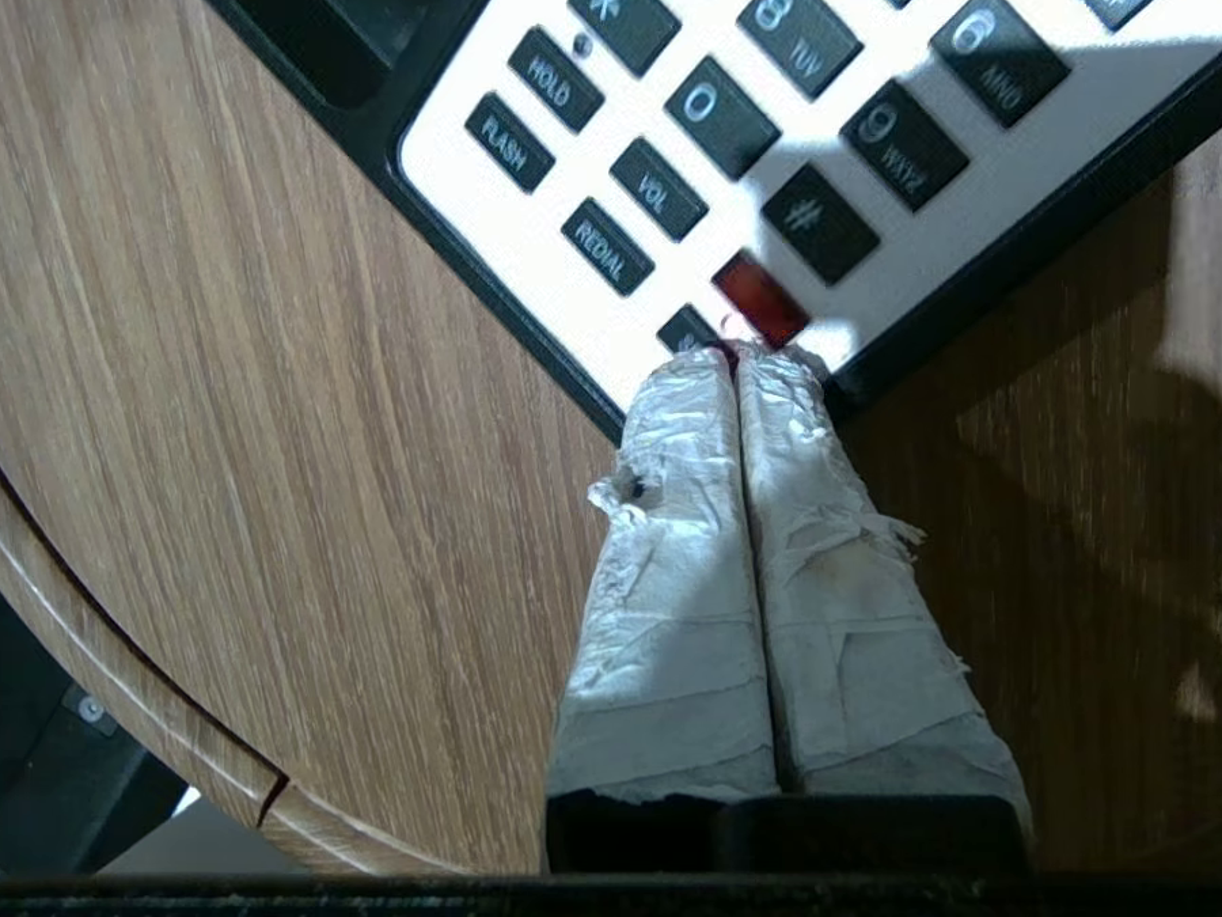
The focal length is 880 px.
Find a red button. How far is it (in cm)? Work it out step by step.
Location: (759, 295)
Edges: (725, 264), (795, 337)
Size in the image = √((795 − 725)² + (337 − 264)²) = 101 px
True size ≈ 1.5 cm
Depth = focal length × true size ÷ size in the image = 880 × 1.5 ÷ 101 = 13.1 cm
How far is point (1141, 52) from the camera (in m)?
0.101
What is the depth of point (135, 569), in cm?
22.7
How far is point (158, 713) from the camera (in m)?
0.233
